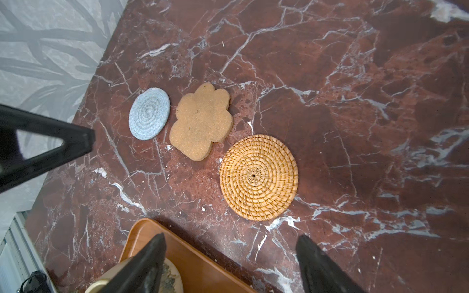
The gripper needs to line up with the grey-blue coaster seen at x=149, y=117; what side-to-side move does that take (cm)? Roughly is fine. Say it as you would aloud. -> fifteen centimetres left
Say the depth of the grey-blue coaster. (in cm) Roughly is fine. Say it as you would aloud. -> thirty-three centimetres
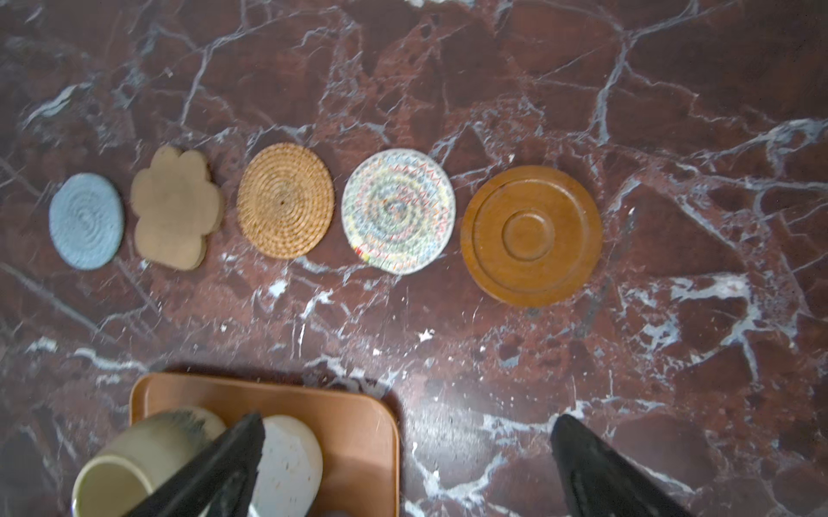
The gripper needs to line up with the tray seen at x=354, y=429; what side-to-side move does that take (cm)? Roughly is fine. Say it as you would aloud. -> four centimetres left
Say the depth of the tray seen at x=354, y=429. (in cm) Roughly is fine. Say it as you would aloud. -> twenty-eight centimetres
